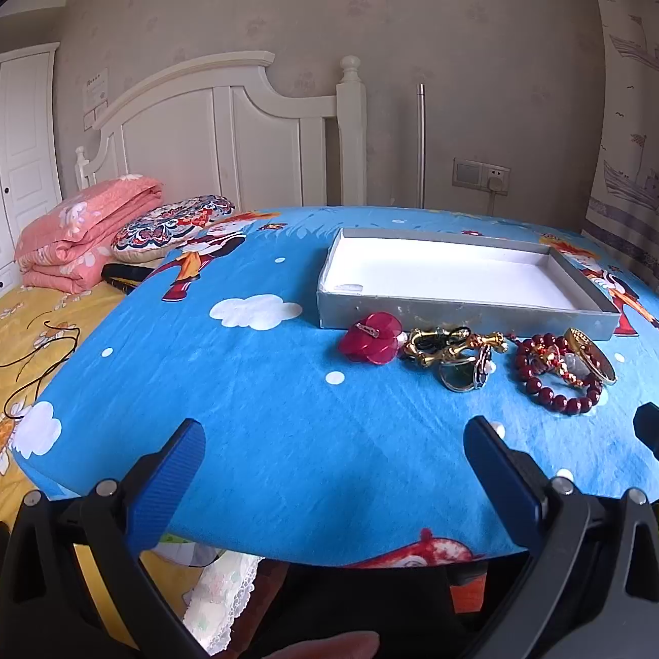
Prompt: If someone looks at this photo as it is, which side, left or right, should they search for the patterned pillow at (174, 228)?
Response: left

Prompt: When the patterned pillow at (174, 228) is dragged toward the photo's centre, which side of it leads, left or right?
Response: right

